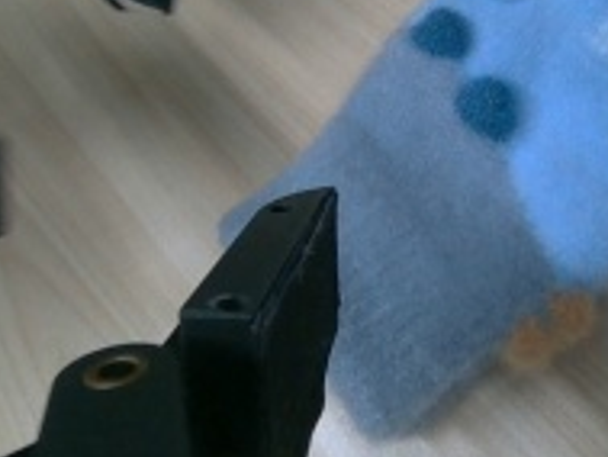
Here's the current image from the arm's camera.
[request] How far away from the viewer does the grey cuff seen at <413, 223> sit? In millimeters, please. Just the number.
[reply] 144
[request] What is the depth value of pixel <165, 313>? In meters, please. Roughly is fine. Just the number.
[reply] 0.19
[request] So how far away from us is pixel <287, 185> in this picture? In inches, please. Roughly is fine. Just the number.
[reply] 6
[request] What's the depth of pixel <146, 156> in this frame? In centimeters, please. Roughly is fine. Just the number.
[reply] 21
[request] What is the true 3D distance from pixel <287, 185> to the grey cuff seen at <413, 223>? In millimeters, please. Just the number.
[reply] 32
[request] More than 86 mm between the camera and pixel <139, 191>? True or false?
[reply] true
